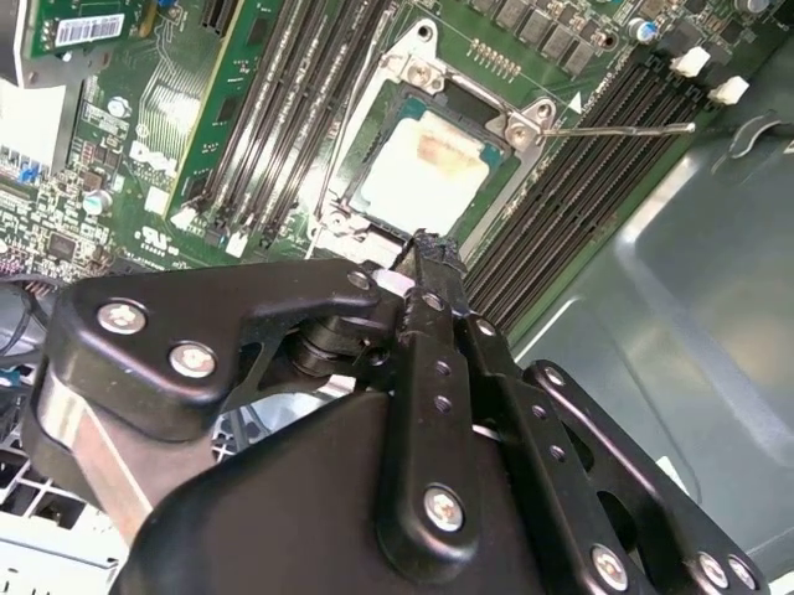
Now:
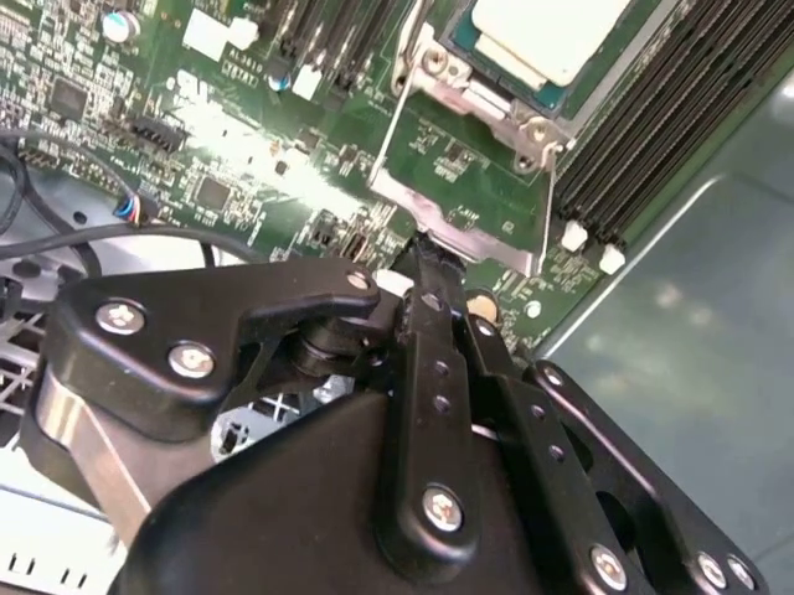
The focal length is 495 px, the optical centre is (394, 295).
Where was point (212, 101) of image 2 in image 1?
[171, 246]
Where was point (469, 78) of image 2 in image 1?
[367, 230]
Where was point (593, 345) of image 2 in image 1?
hidden
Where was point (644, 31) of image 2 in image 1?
[505, 192]
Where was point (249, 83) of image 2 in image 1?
[198, 234]
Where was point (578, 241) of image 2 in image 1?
hidden
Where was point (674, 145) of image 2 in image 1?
[543, 269]
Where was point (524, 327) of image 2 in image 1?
hidden
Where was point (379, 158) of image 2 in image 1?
hidden
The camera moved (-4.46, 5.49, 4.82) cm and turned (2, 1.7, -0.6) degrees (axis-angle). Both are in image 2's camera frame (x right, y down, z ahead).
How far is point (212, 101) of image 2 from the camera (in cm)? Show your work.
In image 1: (171, 246)
Lens distortion: small
Without the rotation = (171, 246) rotated by (-2, -1.7, 0.6) degrees = (154, 260)
Parallax in y = 260 - 101 = 159 px
Pixels from centre = 260 - 295 = -35 px
Depth = (focal length * move down - pixels from centre * move ahead) / parallax = (495 * 5.49 - (-35) * 4.82) / 159 = (2717.55 - (-168.7)) / 159 = 2886.25 / 159 = 18.2 cm
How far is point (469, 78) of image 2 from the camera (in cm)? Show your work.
In image 1: (367, 230)
Lens distortion: small
Without the rotation = (367, 230) rotated by (-2, -1.7, 0.6) degrees = (353, 247)
Parallax in y = 247 - 78 = 169 px
Pixels from centre = 247 - 295 = -48 px
Depth = (focal length * move down - pixels from centre * move ahead) / parallax = (495 * 5.49 - (-48) * 4.82) / 169 = (2717.55 - (-231.36)) / 169 = 2948.91 / 169 = 17.4 cm
